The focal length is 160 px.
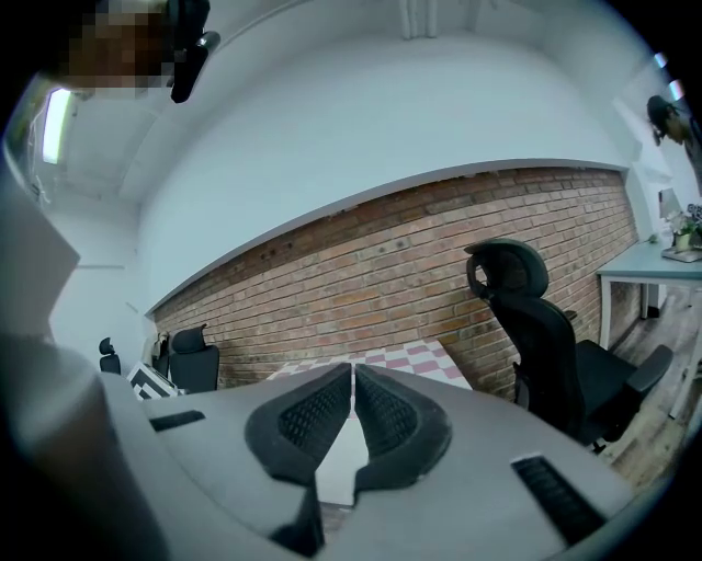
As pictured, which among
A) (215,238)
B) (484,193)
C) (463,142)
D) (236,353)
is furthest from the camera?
(236,353)

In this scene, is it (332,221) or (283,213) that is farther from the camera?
(332,221)

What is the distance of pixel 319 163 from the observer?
0.656 meters

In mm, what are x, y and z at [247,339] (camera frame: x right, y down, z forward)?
(-666, 372, 923)

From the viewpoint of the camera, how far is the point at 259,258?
2.895 ft

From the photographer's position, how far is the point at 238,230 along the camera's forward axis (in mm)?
764

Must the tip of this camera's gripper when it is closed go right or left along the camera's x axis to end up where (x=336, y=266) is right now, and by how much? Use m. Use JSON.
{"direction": "left", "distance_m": 0.069}

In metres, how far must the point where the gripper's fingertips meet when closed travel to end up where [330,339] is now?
0.733

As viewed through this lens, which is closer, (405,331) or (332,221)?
(405,331)

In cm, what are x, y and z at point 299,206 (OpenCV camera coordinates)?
(-23.0, -32.8, 67.9)

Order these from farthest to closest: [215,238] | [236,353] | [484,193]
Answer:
[236,353] → [215,238] → [484,193]

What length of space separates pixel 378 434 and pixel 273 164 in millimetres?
1031

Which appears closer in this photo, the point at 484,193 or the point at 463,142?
the point at 463,142

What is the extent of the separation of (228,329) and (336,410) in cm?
124.2

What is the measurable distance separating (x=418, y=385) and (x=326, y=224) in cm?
80.2

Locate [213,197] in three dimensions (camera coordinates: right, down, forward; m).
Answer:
(-0.901, -0.540, 0.826)

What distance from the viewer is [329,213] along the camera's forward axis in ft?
2.339

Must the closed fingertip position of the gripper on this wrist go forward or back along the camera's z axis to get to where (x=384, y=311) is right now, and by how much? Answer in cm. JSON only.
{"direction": "forward", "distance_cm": 62.8}

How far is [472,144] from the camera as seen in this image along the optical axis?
1.653 ft

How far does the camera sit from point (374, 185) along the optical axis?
1.988 feet

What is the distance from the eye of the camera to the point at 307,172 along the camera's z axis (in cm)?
67.0

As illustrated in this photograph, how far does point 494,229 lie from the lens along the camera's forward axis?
61.3cm

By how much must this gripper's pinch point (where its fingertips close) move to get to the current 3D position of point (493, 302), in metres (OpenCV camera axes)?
(0.398, 0.009, 0.272)

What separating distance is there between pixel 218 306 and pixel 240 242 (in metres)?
0.569

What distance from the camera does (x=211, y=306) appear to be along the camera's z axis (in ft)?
3.302

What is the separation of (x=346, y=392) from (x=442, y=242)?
0.743 metres

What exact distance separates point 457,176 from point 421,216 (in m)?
0.286
